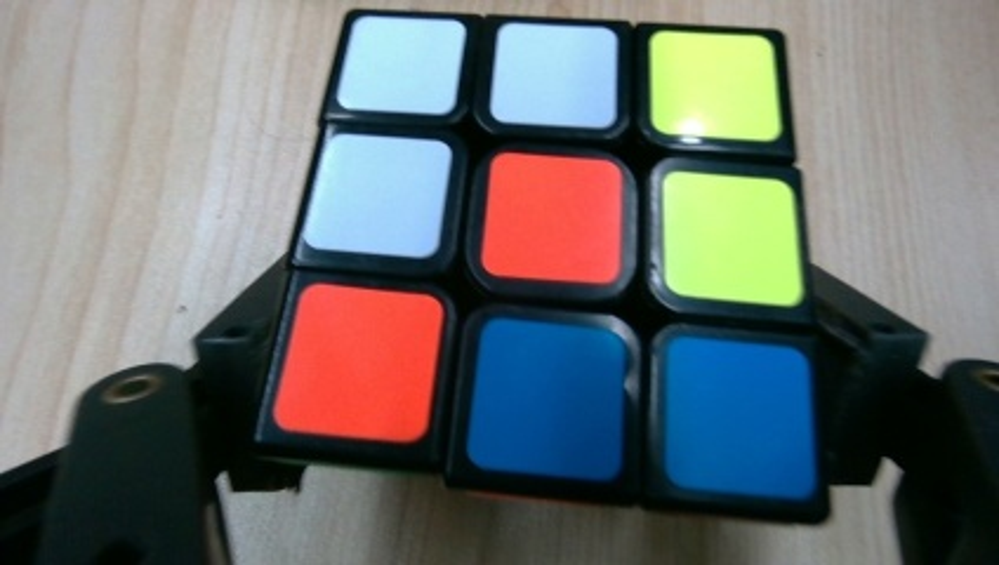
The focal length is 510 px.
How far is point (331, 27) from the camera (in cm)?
13.6
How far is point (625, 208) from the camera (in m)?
0.062
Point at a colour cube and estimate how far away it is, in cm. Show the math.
Location: (543, 344)
Edge pixels: (295, 231), (809, 278)
Span in pixels = √((809 − 295)² + (278 − 231)²) = 516 px
Physical span ≈ 6.2 cm
Depth = focal length × physical span ÷ span in pixels = 510 × 6.2 ÷ 516 = 6.1 cm
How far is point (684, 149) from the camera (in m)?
0.065
